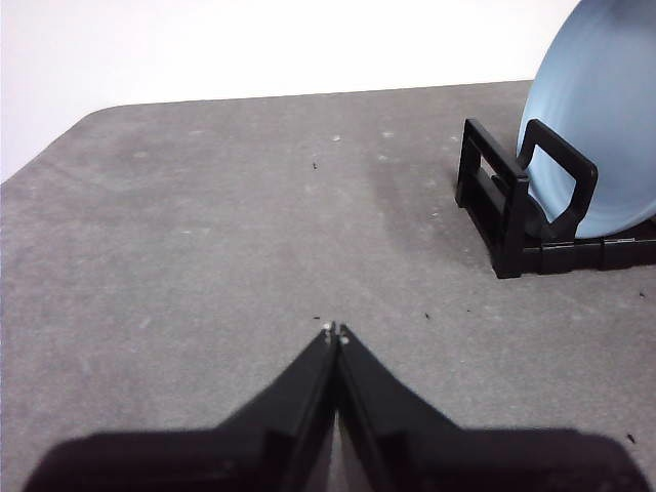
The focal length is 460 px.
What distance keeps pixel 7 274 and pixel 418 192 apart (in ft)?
1.203

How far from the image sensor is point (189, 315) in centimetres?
32.6

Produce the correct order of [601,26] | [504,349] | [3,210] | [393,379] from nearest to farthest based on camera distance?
[393,379] → [504,349] → [601,26] → [3,210]

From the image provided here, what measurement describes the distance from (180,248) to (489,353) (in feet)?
0.856

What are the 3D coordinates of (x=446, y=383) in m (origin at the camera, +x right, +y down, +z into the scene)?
(0.063, 0.078, 0.266)

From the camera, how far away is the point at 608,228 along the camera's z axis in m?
0.316

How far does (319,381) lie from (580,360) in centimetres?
23.5

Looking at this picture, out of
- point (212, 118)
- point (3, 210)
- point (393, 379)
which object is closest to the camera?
point (393, 379)

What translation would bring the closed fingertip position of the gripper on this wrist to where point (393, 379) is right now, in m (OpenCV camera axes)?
(0.011, -0.002, -0.027)

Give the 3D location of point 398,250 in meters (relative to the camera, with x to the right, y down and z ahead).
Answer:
(0.051, 0.003, 0.378)

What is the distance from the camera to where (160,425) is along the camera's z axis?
0.252 metres

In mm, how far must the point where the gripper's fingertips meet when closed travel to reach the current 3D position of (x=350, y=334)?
7

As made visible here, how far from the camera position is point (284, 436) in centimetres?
6.7

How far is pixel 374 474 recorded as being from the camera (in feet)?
0.243

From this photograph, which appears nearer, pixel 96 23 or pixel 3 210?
pixel 3 210

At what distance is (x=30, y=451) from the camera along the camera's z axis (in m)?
0.244

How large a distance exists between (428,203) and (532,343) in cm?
18.9

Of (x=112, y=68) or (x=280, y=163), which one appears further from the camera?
(x=112, y=68)

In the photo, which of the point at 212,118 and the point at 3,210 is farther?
the point at 212,118

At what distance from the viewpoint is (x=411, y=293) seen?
0.333m

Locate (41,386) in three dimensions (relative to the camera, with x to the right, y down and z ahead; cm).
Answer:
(-17.6, 8.4, 27.9)

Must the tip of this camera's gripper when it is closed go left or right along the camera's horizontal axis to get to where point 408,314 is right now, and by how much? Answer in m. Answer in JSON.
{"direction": "right", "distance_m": 0.048}

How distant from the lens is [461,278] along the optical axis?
1.130ft

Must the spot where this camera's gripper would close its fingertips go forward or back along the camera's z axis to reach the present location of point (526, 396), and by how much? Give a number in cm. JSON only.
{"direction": "forward", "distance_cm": 13.2}

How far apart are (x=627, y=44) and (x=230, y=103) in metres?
0.553

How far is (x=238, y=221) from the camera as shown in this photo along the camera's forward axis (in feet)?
1.411

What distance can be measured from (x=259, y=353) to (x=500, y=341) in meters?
0.150
